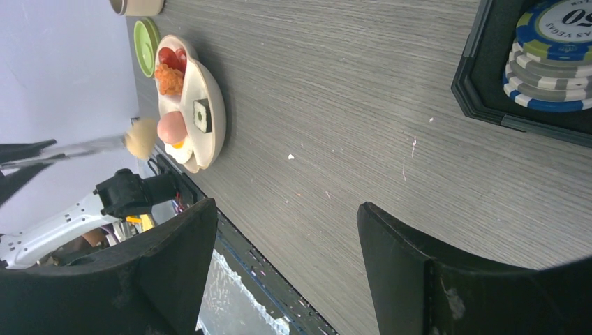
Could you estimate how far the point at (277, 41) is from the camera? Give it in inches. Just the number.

12.6

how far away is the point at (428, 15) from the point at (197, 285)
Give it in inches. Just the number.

8.4

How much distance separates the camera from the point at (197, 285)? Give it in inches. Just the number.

4.7

